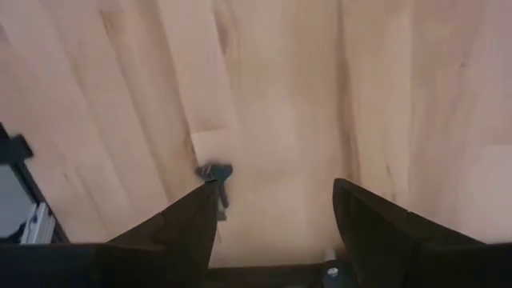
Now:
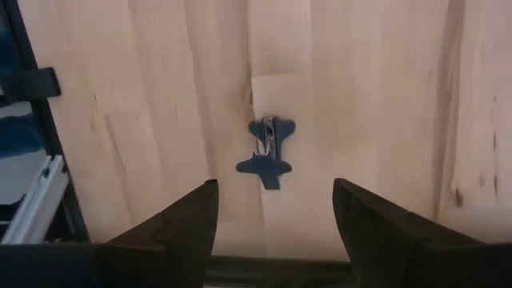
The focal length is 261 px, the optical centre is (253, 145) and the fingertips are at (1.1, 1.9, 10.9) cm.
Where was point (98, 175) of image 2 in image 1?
[79, 215]
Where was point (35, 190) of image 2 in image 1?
[28, 235]
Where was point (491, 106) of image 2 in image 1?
[381, 144]
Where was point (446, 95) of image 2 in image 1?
[346, 137]
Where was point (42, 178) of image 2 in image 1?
[32, 224]
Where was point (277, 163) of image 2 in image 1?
[221, 200]
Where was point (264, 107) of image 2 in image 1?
[205, 155]
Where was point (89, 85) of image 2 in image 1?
[56, 146]
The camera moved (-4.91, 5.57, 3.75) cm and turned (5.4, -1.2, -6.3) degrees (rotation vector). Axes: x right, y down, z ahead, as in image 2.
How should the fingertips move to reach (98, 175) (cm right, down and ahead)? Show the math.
Same point in image 1: (79, 215)
Lens distortion: small
Without the rotation = (79, 215) rotated by (-5.4, 1.2, 6.3) degrees = (74, 221)
Parallax in y = 221 - 175 = 46 px
Pixels from centre = 221 - 145 = 76 px
Depth = (focal length × move down - pixels from centre × move ahead) / parallax = (261 × 5.57 - 76 × 3.75) / 46 = (1453.77 - 285) / 46 = 1168.77 / 46 = 25.4 cm
Right of the camera = (x - centre x) × depth / focal length = (98 - 253) × 25.4 / 261 = -15.1 cm
Down from the camera = (y - centre y) × depth / focal length = (175 - 145) × 25.4 / 261 = 2.9 cm
From the fingertips = (right, down, depth) - fingertips = (-15.1, 2.9, 25.4) - (1.1, 1.9, 10.9) = (-16.2, 1.0, 14.5) cm
If I closed now, would that point be between the fingertips? no
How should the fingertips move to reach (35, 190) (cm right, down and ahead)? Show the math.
Same point in image 1: (28, 235)
Lens distortion: small
Without the rotation = (28, 235) rotated by (-5.4, 1.2, 6.3) degrees = (20, 236)
Parallax in y = 236 - 190 = 46 px
Pixels from centre = 236 - 145 = 91 px
Depth = (focal length × move down - pixels from centre × move ahead) / parallax = (261 × 5.57 - 91 × 3.75) / 46 = (1453.77 - 341.25) / 46 = 1112.52 / 46 = 24.2 cm
Right of the camera ≈ -20.6 cm
Down from the camera ≈ 4.2 cm
From the fingertips = (right, down, depth) - fingertips = (-20.6, 4.2, 24.2) - (1.1, 1.9, 10.9) = (-21.7, 2.3, 13.3) cm
If I closed now, would that point be between the fingertips? no
